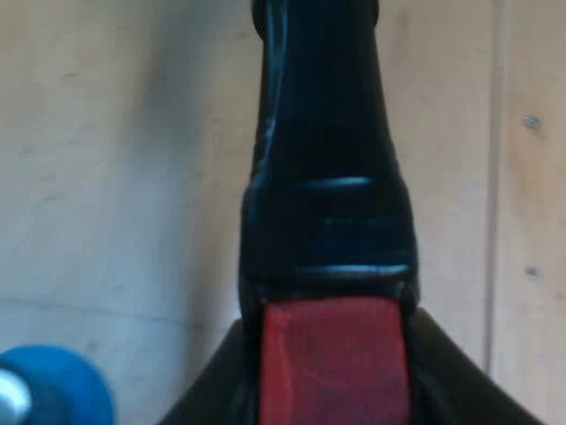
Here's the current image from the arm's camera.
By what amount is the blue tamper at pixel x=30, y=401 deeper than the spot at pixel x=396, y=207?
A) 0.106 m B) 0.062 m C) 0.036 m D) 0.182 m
B
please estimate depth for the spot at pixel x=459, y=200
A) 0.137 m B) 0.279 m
B
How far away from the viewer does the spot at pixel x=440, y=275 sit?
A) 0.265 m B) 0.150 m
A
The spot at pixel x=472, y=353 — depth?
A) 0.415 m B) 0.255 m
B
